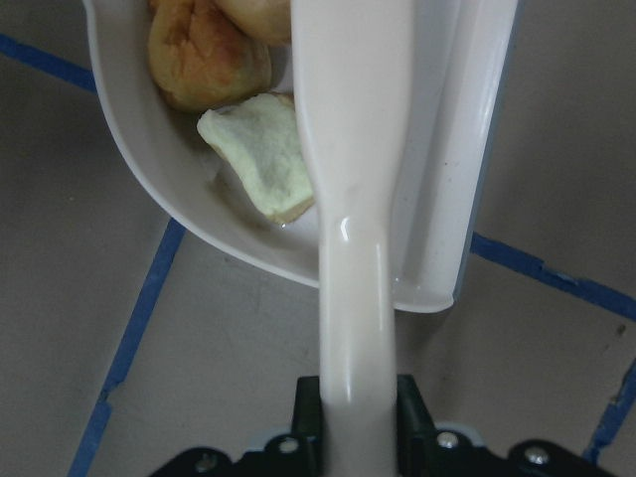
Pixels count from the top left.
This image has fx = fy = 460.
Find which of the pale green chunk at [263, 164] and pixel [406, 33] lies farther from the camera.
The pale green chunk at [263, 164].

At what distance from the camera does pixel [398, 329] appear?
Approx. 24.5 cm.

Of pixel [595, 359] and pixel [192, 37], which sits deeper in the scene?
Pixel [595, 359].

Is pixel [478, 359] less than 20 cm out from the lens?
No.

